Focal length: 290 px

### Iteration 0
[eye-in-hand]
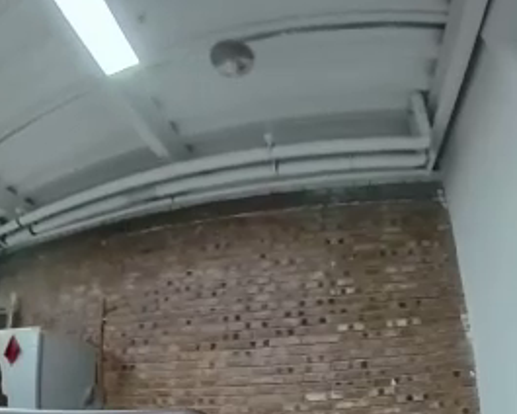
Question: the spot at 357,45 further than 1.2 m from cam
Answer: Yes


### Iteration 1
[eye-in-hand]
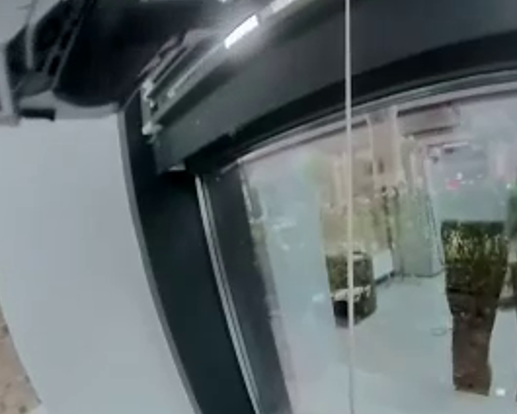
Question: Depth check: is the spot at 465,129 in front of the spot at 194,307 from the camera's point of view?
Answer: Yes

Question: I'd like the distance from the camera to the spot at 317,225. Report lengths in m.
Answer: Approximately 0.45 m.

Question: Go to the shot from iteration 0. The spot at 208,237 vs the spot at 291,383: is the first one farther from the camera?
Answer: Yes


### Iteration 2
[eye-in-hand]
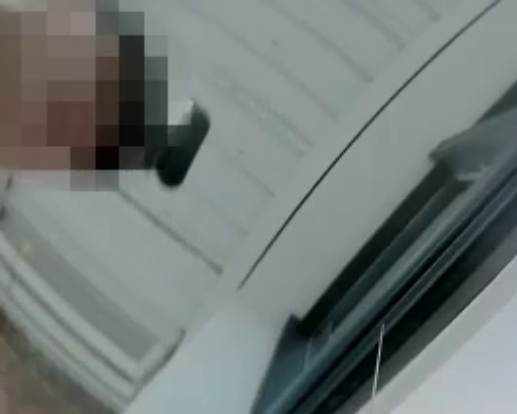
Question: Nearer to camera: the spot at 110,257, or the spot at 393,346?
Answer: The spot at 393,346 is closer to the camera.

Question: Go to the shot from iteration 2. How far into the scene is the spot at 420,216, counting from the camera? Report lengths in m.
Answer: About 1.05 m.

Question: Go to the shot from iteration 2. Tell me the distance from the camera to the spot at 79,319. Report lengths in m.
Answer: 1.51 m.

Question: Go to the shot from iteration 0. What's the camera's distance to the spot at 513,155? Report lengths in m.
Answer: About 1.00 m.

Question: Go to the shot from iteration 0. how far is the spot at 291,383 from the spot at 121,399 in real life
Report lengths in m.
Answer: About 1.28 m, straight-line.

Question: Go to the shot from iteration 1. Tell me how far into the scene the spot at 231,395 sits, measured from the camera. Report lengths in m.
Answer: The depth is 0.57 m.

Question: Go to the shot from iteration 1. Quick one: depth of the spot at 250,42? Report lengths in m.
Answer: Depth: 0.33 m.

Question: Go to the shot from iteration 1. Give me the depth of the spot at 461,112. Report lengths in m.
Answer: I'd estimate 0.26 m.

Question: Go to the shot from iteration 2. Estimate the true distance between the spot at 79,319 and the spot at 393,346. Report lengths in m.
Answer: Around 1.66 m, point to point.

